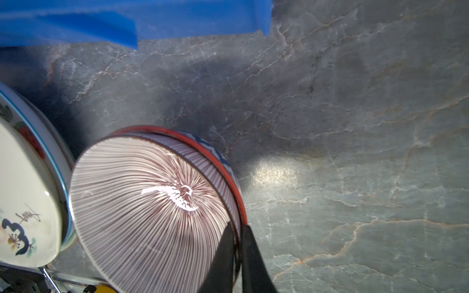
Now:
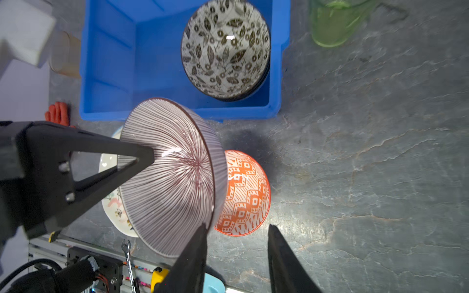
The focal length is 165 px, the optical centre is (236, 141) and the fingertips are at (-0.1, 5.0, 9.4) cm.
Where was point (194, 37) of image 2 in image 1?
out of view
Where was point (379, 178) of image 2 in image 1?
[459, 160]
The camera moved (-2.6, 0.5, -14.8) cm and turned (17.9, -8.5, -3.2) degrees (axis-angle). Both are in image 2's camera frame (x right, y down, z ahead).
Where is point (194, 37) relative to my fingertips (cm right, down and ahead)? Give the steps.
Match in image 1: out of view, so can't triangulate
Estimated depth ≈ 22.8 cm
Right of the camera ≈ -6.0 cm
Down from the camera ≈ -13.5 cm
Offset = (right, down, depth) - fingertips = (-6.0, -13.5, 22.8) - (-0.1, 5.0, 9.4) = (-5.9, -18.5, 13.4) cm
Between the fingers? no
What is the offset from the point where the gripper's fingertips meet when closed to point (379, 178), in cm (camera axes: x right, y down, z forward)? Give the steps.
Match in image 1: (459, 160)
Lens distortion: small
With the camera's turn undone = (459, 160) rotated by (-17.9, 8.5, 3.2) degrees = (582, 250)
Shift in x = 582 - 379 = 203 px
Pixels from centre = 582 - 236 = 346 px
Depth = (focal length * move right - pixels from centre * move ahead) / shift = (165 * (-2.6) - 346 * (-14.8)) / 203 = (-429 - (-5120.8)) / 203 = 4691.8 / 203 = 23.1 cm
Right of the camera ≈ 19.9 cm
Down from the camera ≈ 5.0 cm
Offset = (right, down, depth) - fingertips = (19.9, 5.0, 23.1) - (-0.1, 5.0, 9.4) = (20.0, 0.0, 13.7) cm
Between the fingers? no
